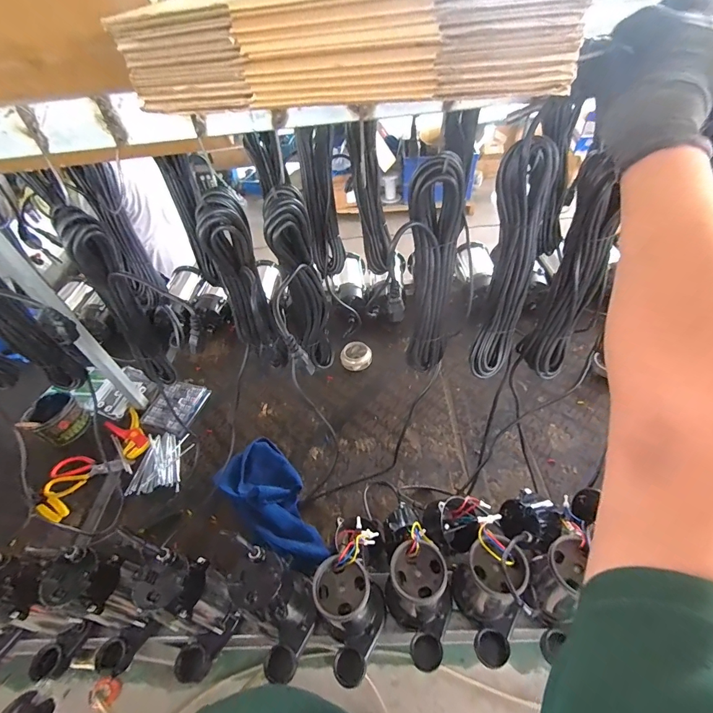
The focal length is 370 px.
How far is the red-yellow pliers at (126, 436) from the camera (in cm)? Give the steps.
Edges: (107, 421), (132, 462)
True size parallel to the image plane ~ 13.7 cm
Size in the image = sqrt((132 - 107)**2 + (462 - 421)**2) = 48 px
Depth = focal length * true size / size in the image = 370 * 13.7 / 48 = 105.6 cm
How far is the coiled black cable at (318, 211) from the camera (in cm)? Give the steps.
Edges: (313, 127), (331, 277)
True size parallel to the image plane ~ 33.9 cm
Size in the image = sqrt((331 - 313)**2 + (277 - 127)**2) = 151 px
Depth = focal length * true size / size in the image = 370 * 33.9 / 151 = 83.1 cm
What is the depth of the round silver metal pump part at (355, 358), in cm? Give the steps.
Edges: (339, 357), (372, 357)
True size parallel to the image plane ~ 10.6 cm
Size in the image = 372 - 339 = 33 px
Depth = focal length * true size / size in the image = 370 * 10.6 / 33 = 118.8 cm
